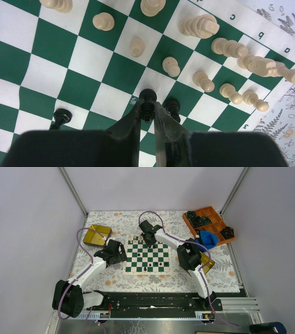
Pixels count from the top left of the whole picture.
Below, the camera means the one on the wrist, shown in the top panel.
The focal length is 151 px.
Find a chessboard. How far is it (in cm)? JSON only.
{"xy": [49, 45], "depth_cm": 14.8}
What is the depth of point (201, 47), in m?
0.155
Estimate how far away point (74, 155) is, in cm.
3.0
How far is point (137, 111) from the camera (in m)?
0.108
